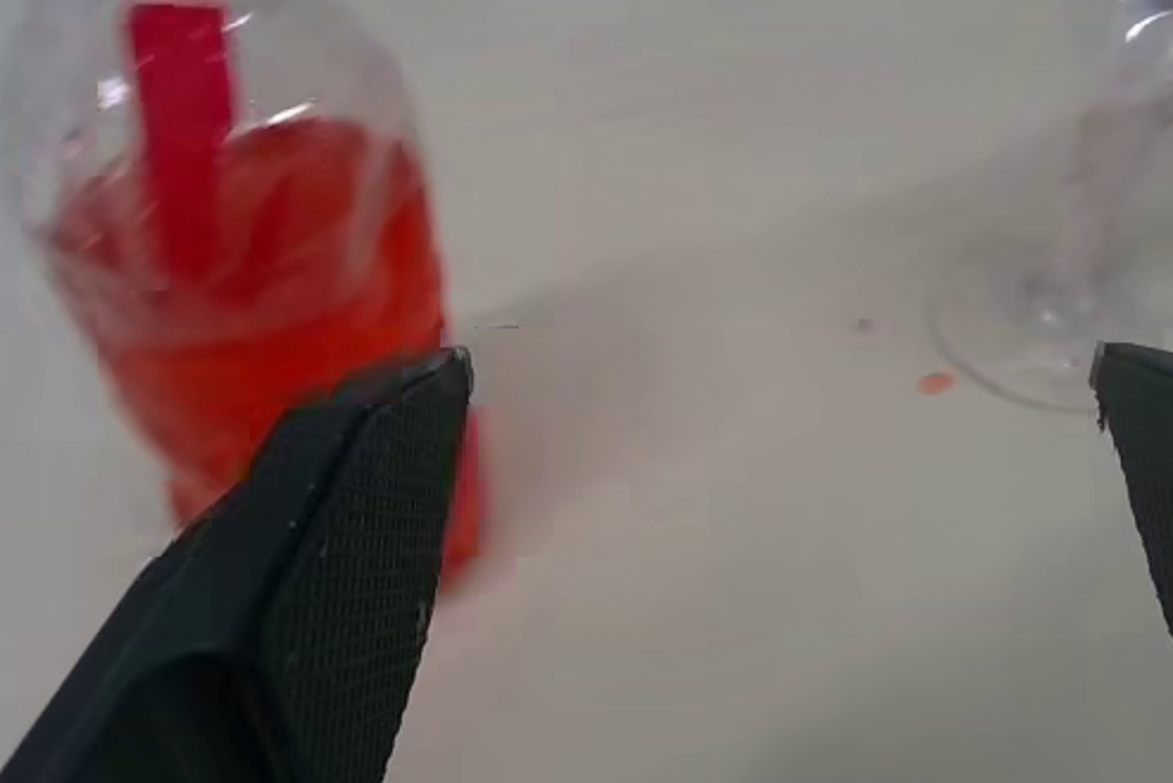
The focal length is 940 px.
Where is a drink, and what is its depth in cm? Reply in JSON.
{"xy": [317, 291], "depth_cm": 14.0}
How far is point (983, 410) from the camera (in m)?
0.232
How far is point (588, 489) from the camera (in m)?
0.210
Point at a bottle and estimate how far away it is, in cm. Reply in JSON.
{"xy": [212, 170], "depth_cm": 12.8}
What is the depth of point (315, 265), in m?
0.138
